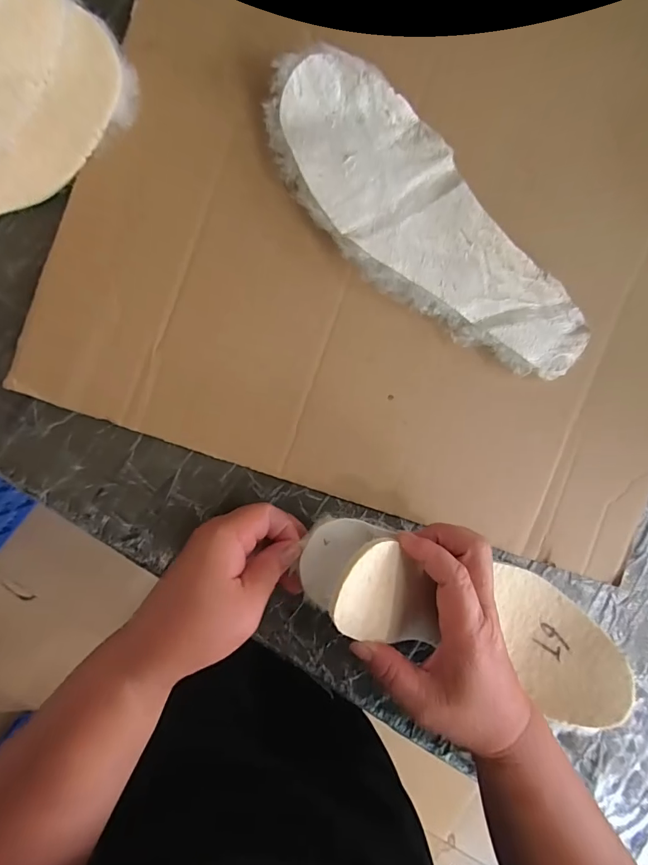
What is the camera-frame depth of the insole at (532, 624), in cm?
30.1
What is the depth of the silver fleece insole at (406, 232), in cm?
30.3
